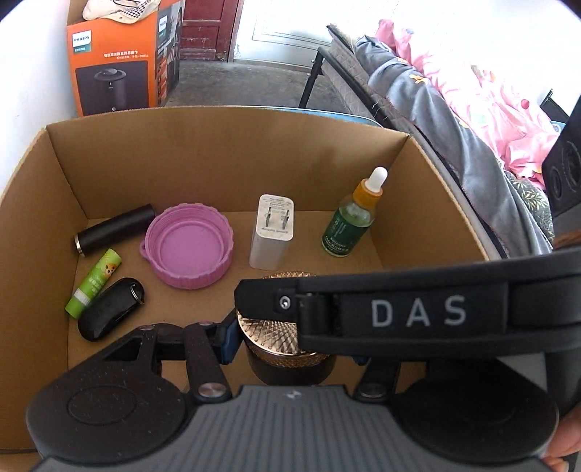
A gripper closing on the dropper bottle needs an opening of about 3 cm.
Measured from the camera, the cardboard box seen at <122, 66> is 75 cm away.
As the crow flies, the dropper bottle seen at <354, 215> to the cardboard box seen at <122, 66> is 116 cm.
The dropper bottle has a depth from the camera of 22 cm.
